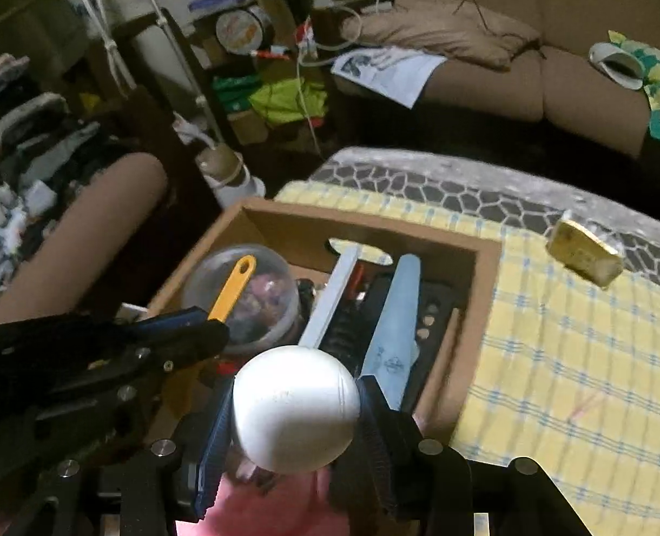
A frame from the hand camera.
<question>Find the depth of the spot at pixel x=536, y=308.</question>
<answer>Approx. 10.3in</answer>
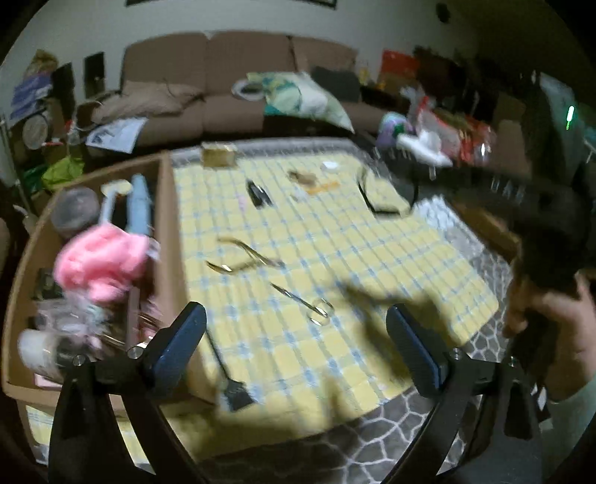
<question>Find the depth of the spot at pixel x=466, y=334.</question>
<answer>Approx. 9.6in</answer>
